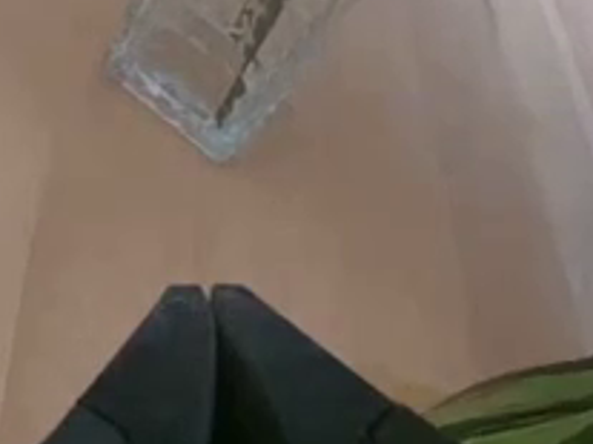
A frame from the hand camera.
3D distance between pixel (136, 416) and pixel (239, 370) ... 1.6 cm
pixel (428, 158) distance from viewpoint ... 34.9 cm
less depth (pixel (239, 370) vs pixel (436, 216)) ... pixel (239, 370)
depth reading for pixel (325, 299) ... 28.0 cm
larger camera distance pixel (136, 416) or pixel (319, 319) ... pixel (319, 319)
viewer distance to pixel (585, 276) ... 35.4 cm
